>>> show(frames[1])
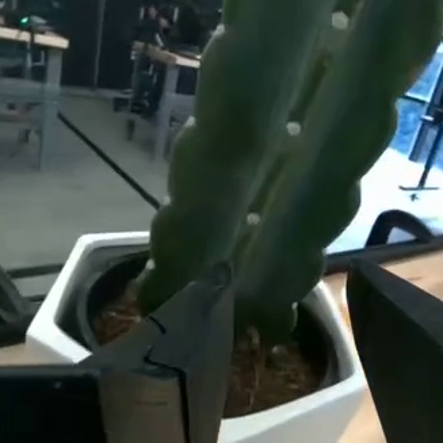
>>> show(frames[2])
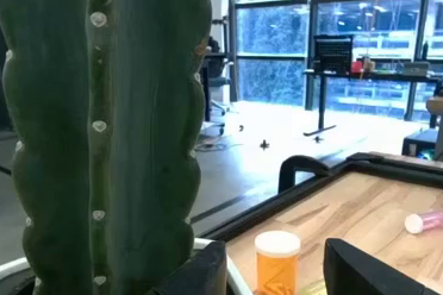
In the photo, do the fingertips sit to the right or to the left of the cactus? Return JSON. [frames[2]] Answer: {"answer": "right"}
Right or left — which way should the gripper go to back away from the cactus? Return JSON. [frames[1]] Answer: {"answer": "left"}
